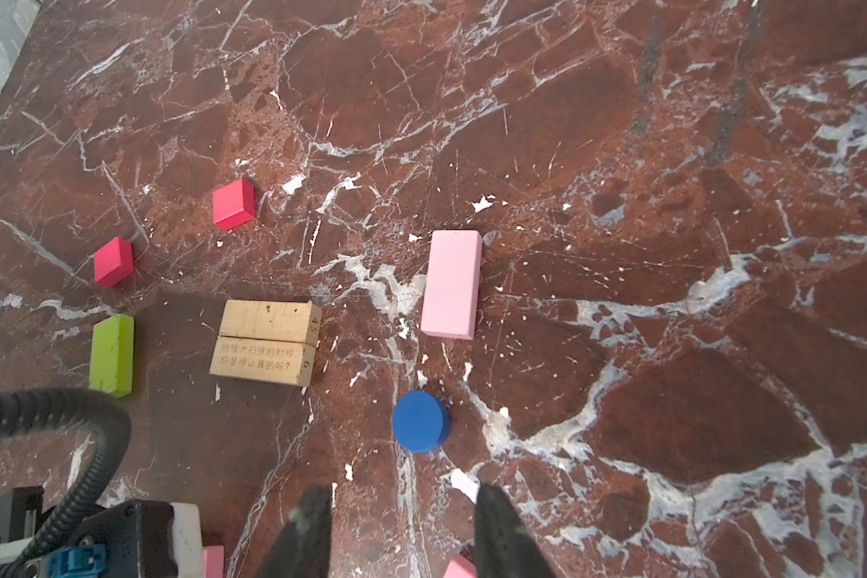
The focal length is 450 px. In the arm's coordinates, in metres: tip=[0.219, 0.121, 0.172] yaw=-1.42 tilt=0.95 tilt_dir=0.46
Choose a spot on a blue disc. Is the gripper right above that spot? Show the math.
Blue disc: pixel (420, 419)
Where the gripper would land: (517, 477)
Offset right in the picture ≈ -0.047 m
Offset up in the picture ≈ 0.027 m
Picture right, in the arm's axes = (cos(yaw), sin(yaw)) = (cos(-1.42), sin(-1.42)) = (0.150, -0.989)
Picture up, in the arm's axes = (-sin(yaw), cos(yaw)) = (0.989, 0.150)
Move = offset right · picture right + offset up · picture up = -0.047 · (0.150, -0.989) + 0.027 · (0.989, 0.150) = (0.020, 0.051) m
Goal = tip + move = (0.219, 0.121) + (0.020, 0.051) = (0.239, 0.172) m
Length of the move = √(0.020² + 0.051²) = 0.055 m
Lined up (within 0.02 m)? 0.055 ≥ 0.02, so no
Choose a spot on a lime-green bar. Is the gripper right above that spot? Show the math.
Lime-green bar: pixel (115, 330)
Where the gripper would land: (517, 477)
Offset right in the picture ≈ -0.307 m
Offset up in the picture ≈ 0.100 m
Picture right, in the arm's axes = (cos(yaw), sin(yaw)) = (cos(-1.42), sin(-1.42)) = (0.150, -0.989)
Picture up, in the arm's axes = (-sin(yaw), cos(yaw)) = (0.989, 0.150)
Move = offset right · picture right + offset up · picture up = -0.307 · (0.150, -0.989) + 0.100 · (0.989, 0.150) = (0.053, 0.319) m
Goal = tip + move = (0.219, 0.121) + (0.053, 0.319) = (0.272, 0.440) m
Length of the move = √(0.053² + 0.319²) = 0.323 m
Lined up (within 0.02 m)? 0.323 ≥ 0.02, so no
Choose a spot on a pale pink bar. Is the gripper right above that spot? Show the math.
Pale pink bar: pixel (455, 244)
Where the gripper would land: (517, 477)
Offset right in the picture ≈ -0.021 m
Offset up in the picture ≈ 0.122 m
Picture right, in the arm's axes = (cos(yaw), sin(yaw)) = (cos(-1.42), sin(-1.42)) = (0.150, -0.989)
Picture up, in the arm's axes = (-sin(yaw), cos(yaw)) = (0.989, 0.150)
Move = offset right · picture right + offset up · picture up = -0.021 · (0.150, -0.989) + 0.122 · (0.989, 0.150) = (0.118, 0.039) m
Goal = tip + move = (0.219, 0.121) + (0.118, 0.039) = (0.337, 0.160) m
Length of the move = √(0.118² + 0.039²) = 0.124 m
Lined up (within 0.02 m)? 0.124 ≥ 0.02, so no
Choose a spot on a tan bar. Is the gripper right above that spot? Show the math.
Tan bar: pixel (265, 360)
Where the gripper would land: (517, 477)
Offset right in the picture ≈ -0.156 m
Offset up in the picture ≈ 0.066 m
Picture right, in the arm's axes = (cos(yaw), sin(yaw)) = (cos(-1.42), sin(-1.42)) = (0.150, -0.989)
Picture up, in the arm's axes = (-sin(yaw), cos(yaw)) = (0.989, 0.150)
Move = offset right · picture right + offset up · picture up = -0.156 · (0.150, -0.989) + 0.066 · (0.989, 0.150) = (0.042, 0.164) m
Goal = tip + move = (0.219, 0.121) + (0.042, 0.164) = (0.261, 0.285) m
Length of the move = √(0.042² + 0.164²) = 0.169 m
Lined up (within 0.02 m)? 0.169 ≥ 0.02, so no
